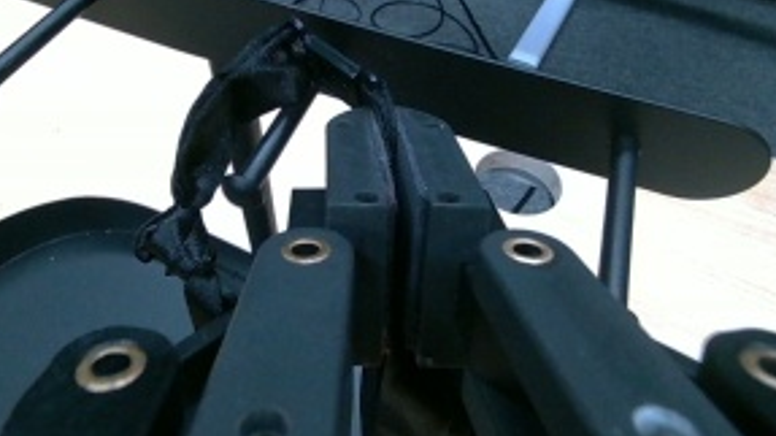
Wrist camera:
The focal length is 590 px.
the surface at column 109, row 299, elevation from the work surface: 0.0cm
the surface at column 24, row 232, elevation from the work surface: 1.7cm
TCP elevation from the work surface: 18.2cm
